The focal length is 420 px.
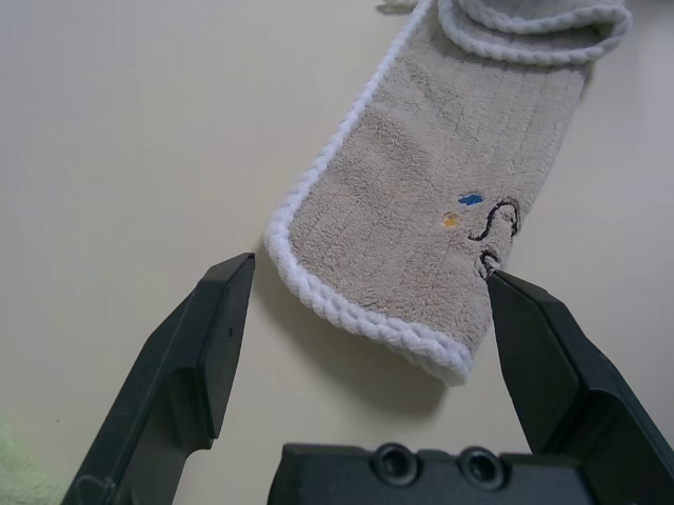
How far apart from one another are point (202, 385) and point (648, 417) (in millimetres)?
80

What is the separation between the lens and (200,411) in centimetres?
8.3

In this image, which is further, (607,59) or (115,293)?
(607,59)

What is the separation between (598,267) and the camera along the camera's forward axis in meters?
0.20

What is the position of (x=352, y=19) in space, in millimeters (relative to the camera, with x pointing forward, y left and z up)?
(300, -11, 170)

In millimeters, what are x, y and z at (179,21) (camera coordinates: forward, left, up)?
(306, 116, 172)

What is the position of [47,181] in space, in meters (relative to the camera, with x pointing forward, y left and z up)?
(0.233, 0.163, 0.041)

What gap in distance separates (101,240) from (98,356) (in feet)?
0.20

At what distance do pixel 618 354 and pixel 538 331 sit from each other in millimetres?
122

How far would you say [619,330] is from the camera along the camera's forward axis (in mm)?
189

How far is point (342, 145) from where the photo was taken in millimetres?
224

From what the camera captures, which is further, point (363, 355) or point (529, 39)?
point (529, 39)

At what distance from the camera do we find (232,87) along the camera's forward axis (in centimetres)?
26.7

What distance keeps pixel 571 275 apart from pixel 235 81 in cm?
22.8

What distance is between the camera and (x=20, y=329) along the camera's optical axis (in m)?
0.19

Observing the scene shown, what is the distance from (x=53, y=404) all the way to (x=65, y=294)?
0.169 ft

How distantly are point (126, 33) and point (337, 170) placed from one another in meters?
0.21

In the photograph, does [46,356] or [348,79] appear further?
[348,79]

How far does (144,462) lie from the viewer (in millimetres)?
66

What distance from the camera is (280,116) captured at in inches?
9.95

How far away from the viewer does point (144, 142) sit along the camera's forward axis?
0.806 ft
